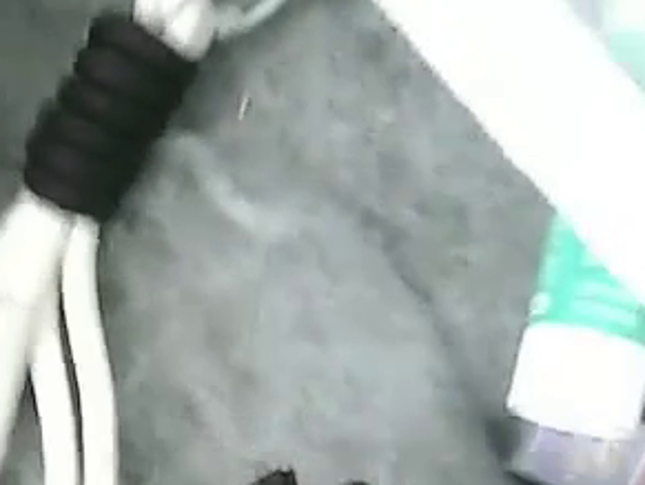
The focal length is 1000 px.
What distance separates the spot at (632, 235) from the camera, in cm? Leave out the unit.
14.5
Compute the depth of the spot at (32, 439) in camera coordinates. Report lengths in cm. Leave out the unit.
17.7
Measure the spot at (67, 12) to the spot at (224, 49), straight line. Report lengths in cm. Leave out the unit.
2.7
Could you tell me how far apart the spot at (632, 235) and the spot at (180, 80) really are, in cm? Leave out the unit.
8.1
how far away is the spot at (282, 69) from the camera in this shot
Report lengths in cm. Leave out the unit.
17.7
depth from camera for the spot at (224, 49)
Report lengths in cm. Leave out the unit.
17.8
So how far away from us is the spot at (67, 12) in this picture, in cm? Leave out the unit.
17.9
